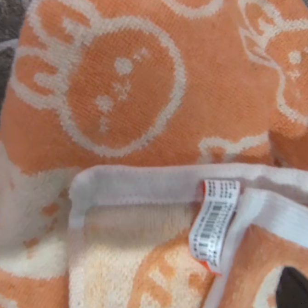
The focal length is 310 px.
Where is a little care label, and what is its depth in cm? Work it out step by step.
Position in the image: (215, 224)
Edge pixels: (202, 263), (223, 179)
Apparent size = √((223 − 202)² + (263 − 179)²) = 87 px
True size ≈ 3.3 cm
Distance from the camera = focal length × true size ÷ apparent size = 310 × 3.3 ÷ 87 = 11.8 cm
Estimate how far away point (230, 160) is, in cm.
12.6
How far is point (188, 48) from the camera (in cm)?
11.7
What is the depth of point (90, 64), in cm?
10.7
